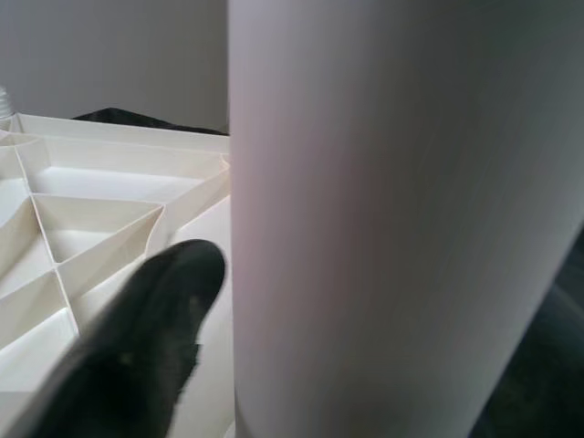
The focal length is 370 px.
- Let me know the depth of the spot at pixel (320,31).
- 42 millimetres
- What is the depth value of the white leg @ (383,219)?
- 49 millimetres
